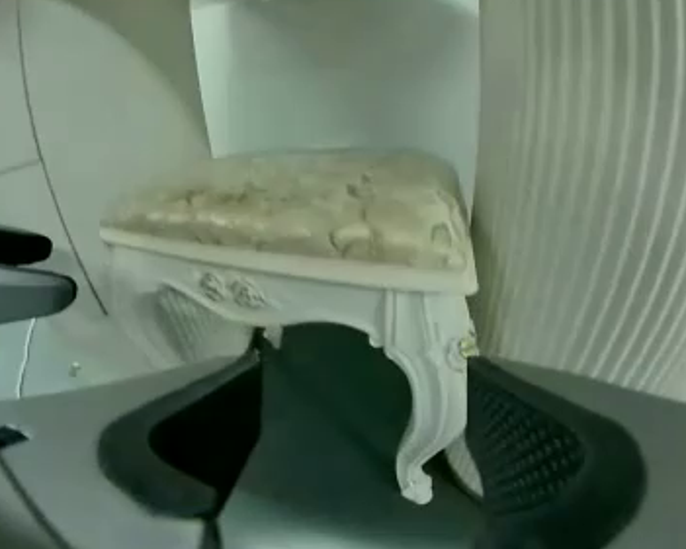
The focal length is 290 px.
Determine the distance from point 174,94 to point 90,145. [cm] A rough figure will do.
15 cm
Which is closer to where the photo was taken from, point 90,145 or point 151,90?
point 90,145
Distance from camera to point 126,182: does it exceed 80 cm? Answer yes or no.
no
Judging by depth only, is point 174,94 nearer to the viewer than point 153,51? Answer yes or no.
no
is point 100,30 nearer to camera compared to point 192,149
Answer yes or no.
yes
What's the straight distance from point 151,90 over to point 192,149 (cm)? A rough figure will do.
11 cm
